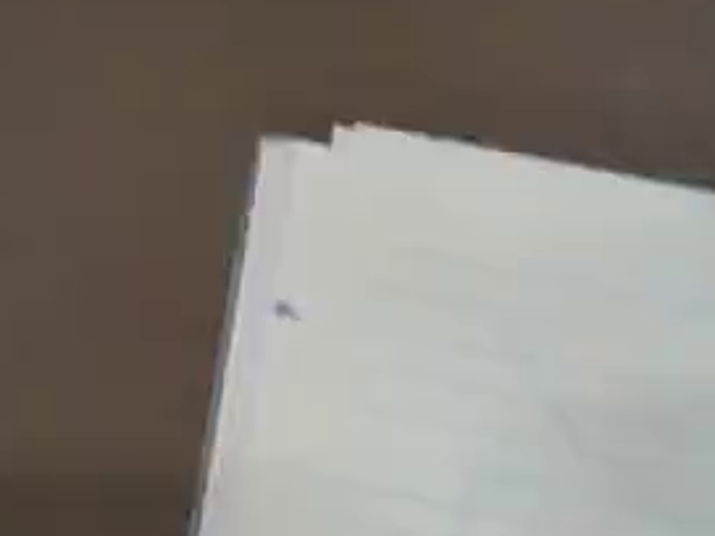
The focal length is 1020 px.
From the lens, the spot at pixel (322, 329) is about 20.9 cm away.
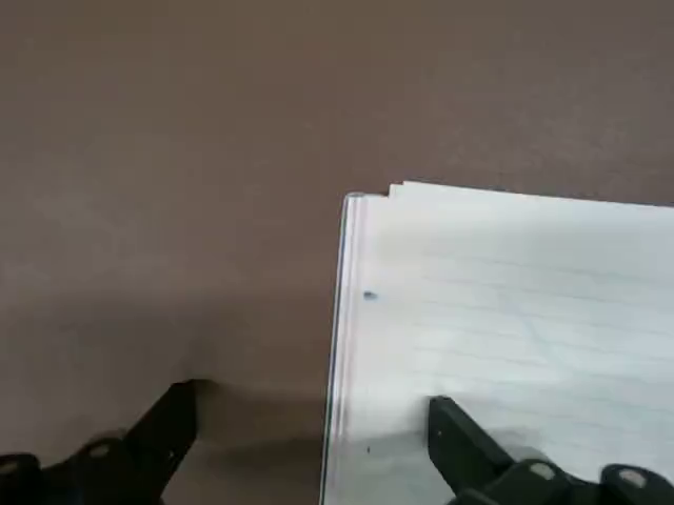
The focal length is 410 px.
From the lens, the spot at pixel (571, 331) is about 13.3 cm away.
